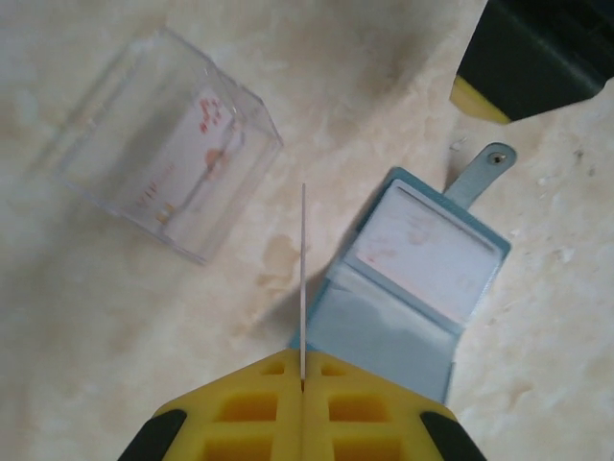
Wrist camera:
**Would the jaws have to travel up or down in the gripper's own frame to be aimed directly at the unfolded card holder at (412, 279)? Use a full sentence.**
For pointing at the unfolded card holder at (412, 279), the required vertical shift in the end effector's frame is down.

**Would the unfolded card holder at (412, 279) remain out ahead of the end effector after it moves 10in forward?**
no

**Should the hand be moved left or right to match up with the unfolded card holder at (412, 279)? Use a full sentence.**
With the gripper as reference, the unfolded card holder at (412, 279) sits to the right.

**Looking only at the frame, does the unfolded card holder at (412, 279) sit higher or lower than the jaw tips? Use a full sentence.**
In the frame, the unfolded card holder at (412, 279) appears higher than the jaw tips.

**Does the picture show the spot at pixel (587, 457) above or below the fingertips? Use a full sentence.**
In the picture, the spot at pixel (587, 457) is below the fingertips.

